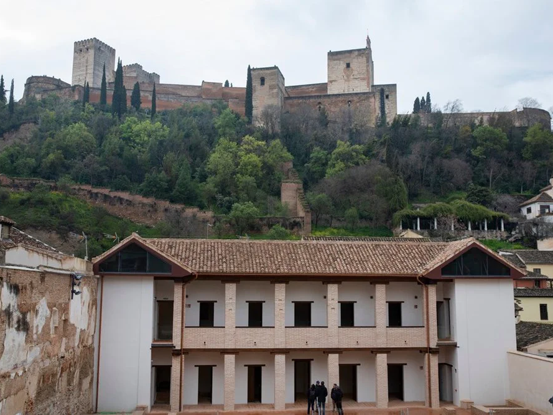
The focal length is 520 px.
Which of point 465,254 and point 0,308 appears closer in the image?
point 0,308

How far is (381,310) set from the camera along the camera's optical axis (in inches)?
722

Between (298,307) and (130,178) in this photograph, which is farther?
(130,178)

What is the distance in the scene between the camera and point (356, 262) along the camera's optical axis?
18567 mm

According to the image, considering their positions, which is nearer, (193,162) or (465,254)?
(465,254)

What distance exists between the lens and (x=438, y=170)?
179 ft

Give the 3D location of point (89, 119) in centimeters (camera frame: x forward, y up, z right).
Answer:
(6194, 1052, -2223)

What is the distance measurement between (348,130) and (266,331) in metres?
45.2

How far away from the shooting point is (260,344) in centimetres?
1774

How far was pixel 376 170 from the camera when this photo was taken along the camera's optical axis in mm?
48102

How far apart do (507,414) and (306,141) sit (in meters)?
44.9

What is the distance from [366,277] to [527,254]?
2203 centimetres

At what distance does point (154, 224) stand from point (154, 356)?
29.4 meters

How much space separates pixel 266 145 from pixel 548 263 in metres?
30.1

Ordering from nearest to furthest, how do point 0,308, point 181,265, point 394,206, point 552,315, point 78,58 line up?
point 0,308 → point 181,265 → point 552,315 → point 394,206 → point 78,58

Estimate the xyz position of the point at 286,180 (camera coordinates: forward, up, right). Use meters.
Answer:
(48.68, 2.49, 0.92)

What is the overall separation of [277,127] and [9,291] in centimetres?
5284

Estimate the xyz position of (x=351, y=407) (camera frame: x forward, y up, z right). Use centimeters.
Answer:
(1786, -680, 256)

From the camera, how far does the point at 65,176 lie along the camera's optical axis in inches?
1953

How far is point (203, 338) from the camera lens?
689 inches

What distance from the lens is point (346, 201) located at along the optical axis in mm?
47742

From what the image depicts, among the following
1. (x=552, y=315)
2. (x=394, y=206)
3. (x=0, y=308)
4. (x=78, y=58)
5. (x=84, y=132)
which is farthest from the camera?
(x=78, y=58)

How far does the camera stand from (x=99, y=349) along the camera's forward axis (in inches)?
648
